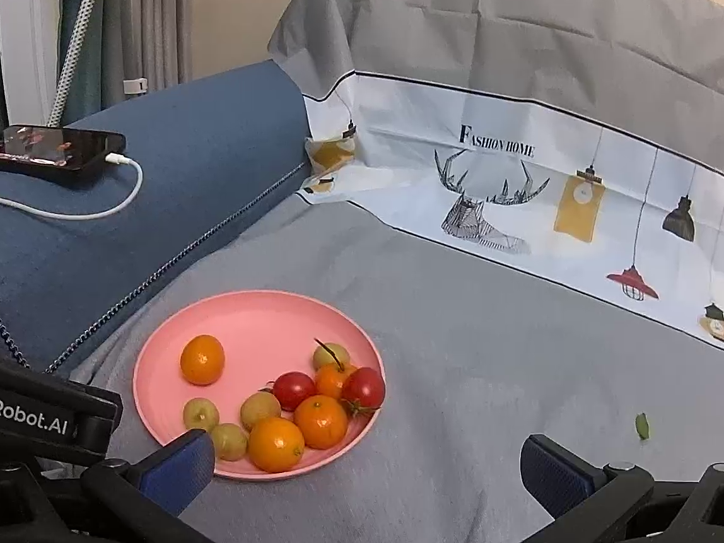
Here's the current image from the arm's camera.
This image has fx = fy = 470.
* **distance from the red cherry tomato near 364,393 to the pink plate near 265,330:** 132 millimeters.
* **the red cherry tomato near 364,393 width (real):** 30 millimeters.
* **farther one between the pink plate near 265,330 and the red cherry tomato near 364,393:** The pink plate.
